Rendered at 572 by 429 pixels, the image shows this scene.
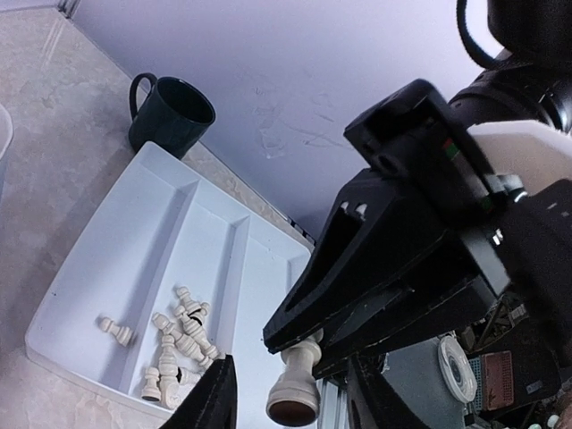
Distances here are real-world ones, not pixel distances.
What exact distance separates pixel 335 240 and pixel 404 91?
0.206ft

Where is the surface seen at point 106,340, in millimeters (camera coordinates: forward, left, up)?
(211, 144, -101)

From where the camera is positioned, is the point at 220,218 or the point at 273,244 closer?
the point at 220,218

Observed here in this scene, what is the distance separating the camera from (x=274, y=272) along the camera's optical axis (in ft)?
1.384

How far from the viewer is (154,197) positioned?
34.2 centimetres

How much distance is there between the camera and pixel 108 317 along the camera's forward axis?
223 mm

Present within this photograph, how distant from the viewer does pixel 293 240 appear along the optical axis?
0.439 meters

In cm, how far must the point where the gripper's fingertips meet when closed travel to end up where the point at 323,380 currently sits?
31.6

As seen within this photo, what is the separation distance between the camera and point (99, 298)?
228 millimetres

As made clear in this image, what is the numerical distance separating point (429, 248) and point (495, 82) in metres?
0.082

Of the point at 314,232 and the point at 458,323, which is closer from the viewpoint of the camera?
the point at 458,323

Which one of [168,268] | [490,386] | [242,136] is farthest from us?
[490,386]

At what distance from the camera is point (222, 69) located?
0.494 m

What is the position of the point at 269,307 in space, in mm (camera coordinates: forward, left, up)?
(374, 21, -113)

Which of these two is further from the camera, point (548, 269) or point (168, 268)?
point (168, 268)

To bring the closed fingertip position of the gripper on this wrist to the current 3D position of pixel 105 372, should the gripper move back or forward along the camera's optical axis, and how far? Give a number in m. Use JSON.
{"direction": "forward", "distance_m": 0.100}

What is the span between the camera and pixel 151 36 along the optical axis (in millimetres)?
473

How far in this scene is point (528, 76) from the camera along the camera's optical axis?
98mm

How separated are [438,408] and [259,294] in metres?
0.470

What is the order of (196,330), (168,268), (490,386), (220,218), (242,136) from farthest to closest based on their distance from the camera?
1. (490,386)
2. (242,136)
3. (220,218)
4. (168,268)
5. (196,330)

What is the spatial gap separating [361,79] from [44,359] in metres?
0.528

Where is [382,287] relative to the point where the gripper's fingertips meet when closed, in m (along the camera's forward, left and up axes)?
(0.001, -0.029, 0.028)

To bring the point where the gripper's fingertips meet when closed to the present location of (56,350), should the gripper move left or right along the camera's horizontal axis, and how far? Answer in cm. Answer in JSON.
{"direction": "left", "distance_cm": 17.2}

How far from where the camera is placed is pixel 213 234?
380 mm

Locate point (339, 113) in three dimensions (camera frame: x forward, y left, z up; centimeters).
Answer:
(50.7, -8.7, 17.1)

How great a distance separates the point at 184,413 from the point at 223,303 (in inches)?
10.53

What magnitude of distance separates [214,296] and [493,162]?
296 millimetres
